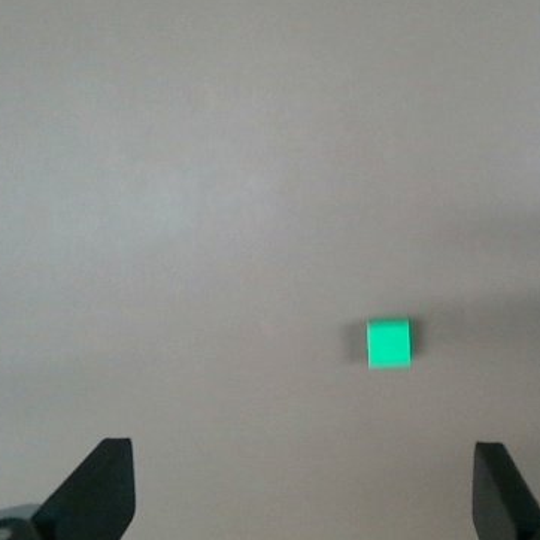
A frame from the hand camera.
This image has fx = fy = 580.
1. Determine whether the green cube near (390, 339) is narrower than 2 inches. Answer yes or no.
Yes
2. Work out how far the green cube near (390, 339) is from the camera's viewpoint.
19.1 inches.
